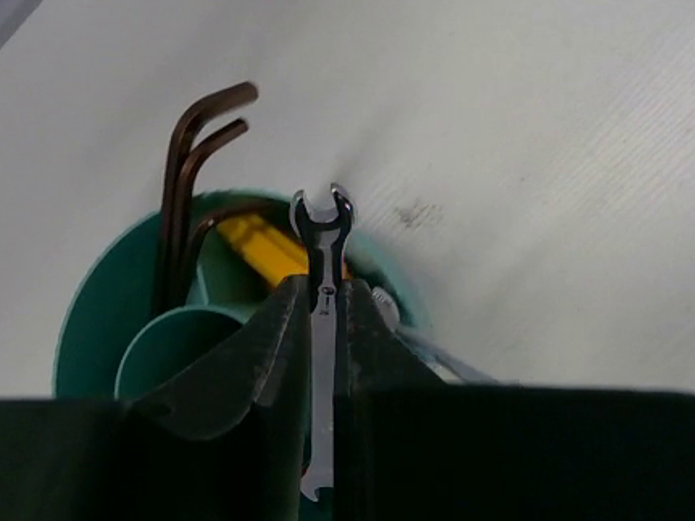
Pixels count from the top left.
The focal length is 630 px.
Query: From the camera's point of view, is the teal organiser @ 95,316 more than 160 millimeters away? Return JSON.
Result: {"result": true}
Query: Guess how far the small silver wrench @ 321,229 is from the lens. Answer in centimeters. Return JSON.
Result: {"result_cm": 14}
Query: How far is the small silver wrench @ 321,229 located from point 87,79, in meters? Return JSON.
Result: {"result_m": 0.29}
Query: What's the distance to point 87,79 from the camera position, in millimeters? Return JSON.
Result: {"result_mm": 366}
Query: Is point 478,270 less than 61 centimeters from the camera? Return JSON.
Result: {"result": true}
